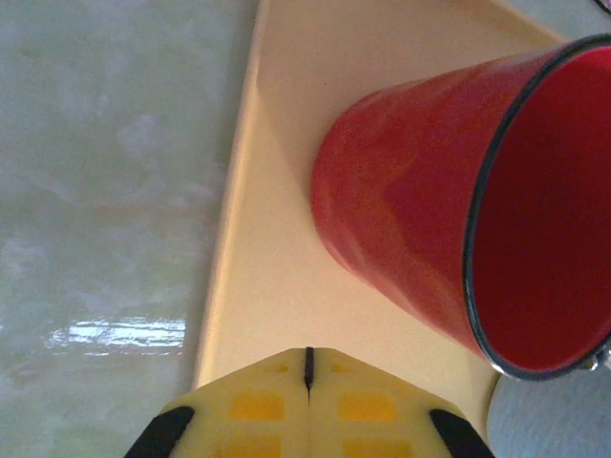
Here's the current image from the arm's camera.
Pixel (260, 53) is how far from pixel (233, 409)?
1) 11.6 centimetres 2) 6.4 centimetres
1
Now find how far pixel (429, 123) is from pixel (190, 239).
1) 9.3 centimetres 2) 4.4 centimetres
1
I'd like to know the distance between pixel (574, 350) and pixel (154, 410).
1) 14.9 centimetres 2) 21.8 centimetres 3) 32.0 centimetres 4) 47.0 centimetres
1
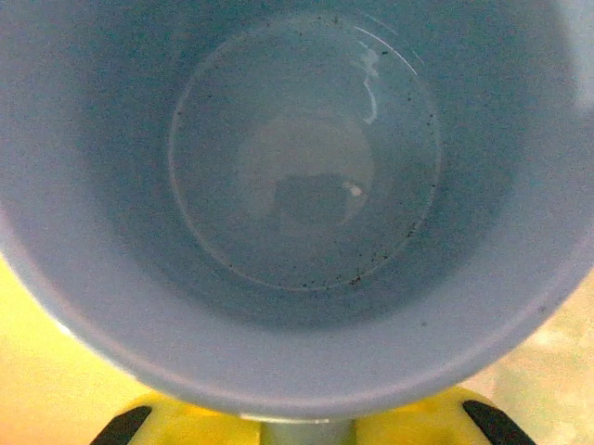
Pixel (58, 370) is how far from pixel (184, 223)?
1) 28.2 centimetres 2) 13.8 centimetres 3) 6.8 centimetres 4) 57.5 centimetres
2
Now find how far pixel (1, 155) is from pixel (507, 407).
1) 13.5 centimetres 2) 23.8 centimetres 3) 7.7 centimetres
2
I'd like to know the distance between pixel (371, 153) and pixel (94, 93).
1) 8.6 centimetres 2) 18.8 centimetres
1
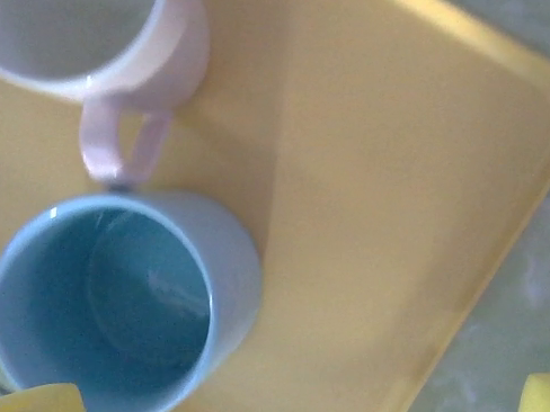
Pixel (209, 254) is how far from pixel (360, 279)?
1) 10.3 centimetres 2) 23.1 centimetres 3) 15.4 centimetres 4) 34.5 centimetres
1
Now find how far pixel (395, 349) is from pixel (209, 54).
1) 19.2 centimetres 2) 29.2 centimetres
1
I'd like to know the distance between pixel (514, 364) and pixel (363, 316).
1) 15.3 centimetres 2) 3.0 centimetres 3) 5.2 centimetres 4) 8.9 centimetres
4
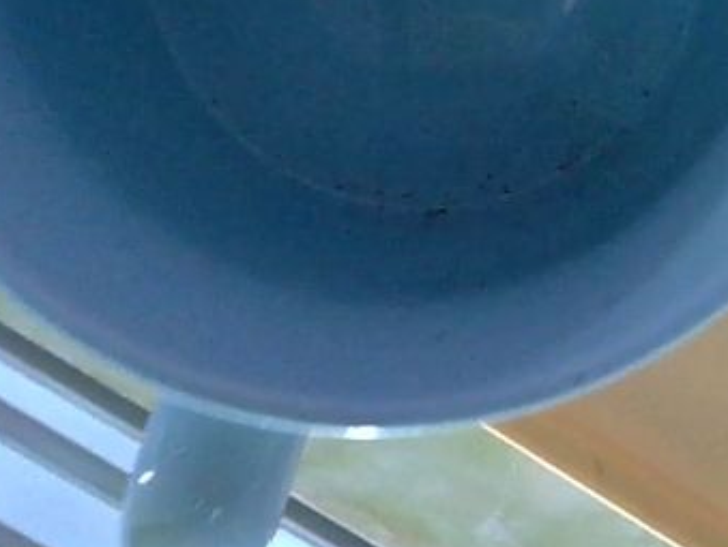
Pixel (681, 252) is how far from pixel (50, 116)?
1) 1.7 centimetres 2) 6.7 centimetres 3) 3.4 centimetres
2
Now find how far pixel (484, 494) is from pixel (338, 350).
1) 21.7 centimetres 2) 7.7 centimetres 3) 15.4 centimetres 4) 10.9 centimetres
4
I'd like to know the distance between pixel (213, 515) and pixel (67, 254).
1) 5.0 centimetres 2) 3.2 centimetres
2
